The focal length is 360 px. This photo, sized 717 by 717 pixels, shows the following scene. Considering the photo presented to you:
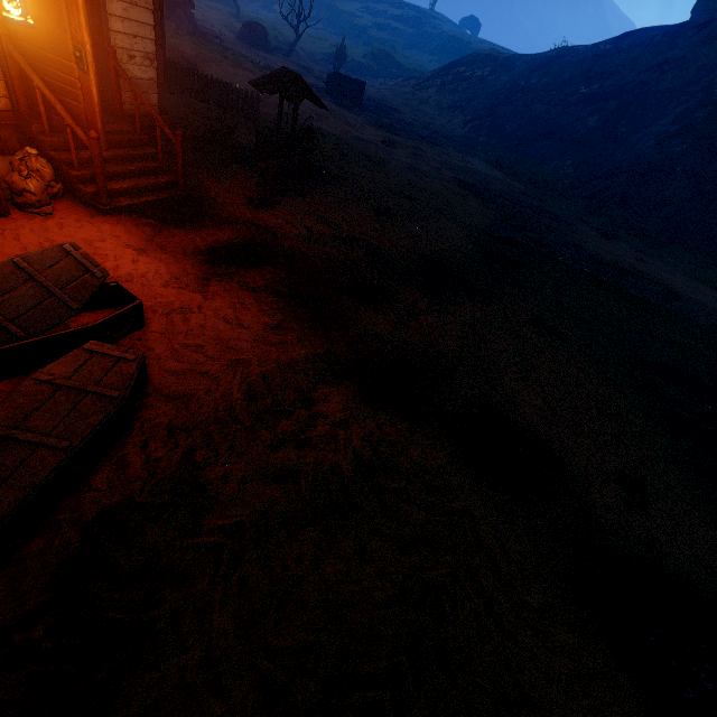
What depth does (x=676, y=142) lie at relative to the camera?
22094 mm

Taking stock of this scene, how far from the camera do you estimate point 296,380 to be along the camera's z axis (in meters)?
4.16

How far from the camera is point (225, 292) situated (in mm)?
5133

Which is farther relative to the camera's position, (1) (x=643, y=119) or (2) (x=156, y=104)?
(1) (x=643, y=119)

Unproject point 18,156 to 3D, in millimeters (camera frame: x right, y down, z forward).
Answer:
(-5016, -2983, 5289)

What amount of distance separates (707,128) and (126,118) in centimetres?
3062

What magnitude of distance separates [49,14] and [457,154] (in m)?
24.9

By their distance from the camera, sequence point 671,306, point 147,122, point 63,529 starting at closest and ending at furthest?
1. point 63,529
2. point 147,122
3. point 671,306

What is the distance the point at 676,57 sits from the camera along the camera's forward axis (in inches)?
1135

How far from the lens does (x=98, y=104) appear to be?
5.05m

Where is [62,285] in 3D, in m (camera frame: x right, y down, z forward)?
(-3.06, -0.76, 3.70)

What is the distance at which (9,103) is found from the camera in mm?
5453

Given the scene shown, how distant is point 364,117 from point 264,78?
19901 mm

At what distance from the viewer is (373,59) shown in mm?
58656

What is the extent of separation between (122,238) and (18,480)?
4341 mm

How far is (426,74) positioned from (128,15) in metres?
48.0

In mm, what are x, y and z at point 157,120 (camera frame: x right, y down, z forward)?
(-3633, -4301, 6477)

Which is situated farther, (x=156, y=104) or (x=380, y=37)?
(x=380, y=37)

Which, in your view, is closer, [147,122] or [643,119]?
[147,122]

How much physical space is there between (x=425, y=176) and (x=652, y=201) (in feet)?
46.9

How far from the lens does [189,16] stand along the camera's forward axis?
29625mm

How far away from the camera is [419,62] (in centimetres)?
6319

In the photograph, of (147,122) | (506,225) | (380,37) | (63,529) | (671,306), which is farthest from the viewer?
(380,37)
